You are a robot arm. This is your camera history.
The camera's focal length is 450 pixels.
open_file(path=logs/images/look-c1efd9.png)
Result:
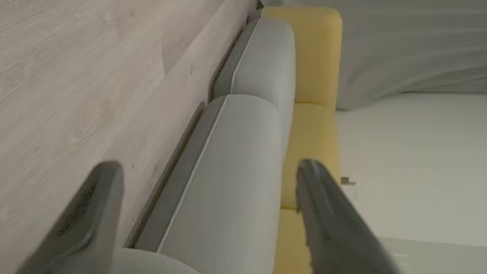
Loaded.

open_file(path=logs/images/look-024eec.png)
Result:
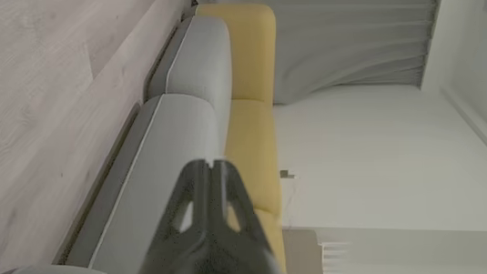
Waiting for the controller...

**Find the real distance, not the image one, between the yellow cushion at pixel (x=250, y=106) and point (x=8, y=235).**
~2.4 meters.

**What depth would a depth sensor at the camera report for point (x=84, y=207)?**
~1.3 meters.

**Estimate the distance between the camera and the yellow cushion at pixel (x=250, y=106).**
~3.2 meters.

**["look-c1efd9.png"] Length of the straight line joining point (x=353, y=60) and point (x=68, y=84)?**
~3.3 meters.

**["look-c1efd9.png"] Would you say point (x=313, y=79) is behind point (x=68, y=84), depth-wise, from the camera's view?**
Yes.

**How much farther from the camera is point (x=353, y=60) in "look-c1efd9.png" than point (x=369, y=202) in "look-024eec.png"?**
1.0 meters.

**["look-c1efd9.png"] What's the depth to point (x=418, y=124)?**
~3.7 meters.

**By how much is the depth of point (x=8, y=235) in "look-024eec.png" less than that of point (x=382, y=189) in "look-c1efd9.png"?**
2.0 meters.

